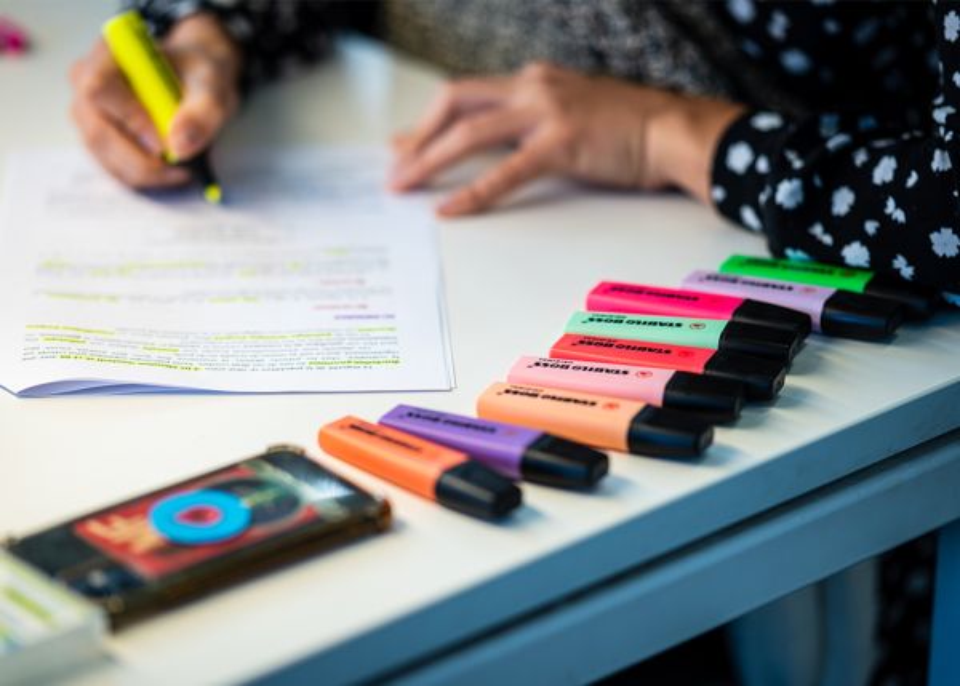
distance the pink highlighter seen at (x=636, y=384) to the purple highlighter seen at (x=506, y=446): 8 cm.
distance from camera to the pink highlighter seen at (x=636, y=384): 82 cm.
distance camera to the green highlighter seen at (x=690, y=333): 87 cm.
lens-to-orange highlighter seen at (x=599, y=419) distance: 79 cm.
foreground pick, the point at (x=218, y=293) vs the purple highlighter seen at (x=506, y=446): The purple highlighter seen at (x=506, y=446).
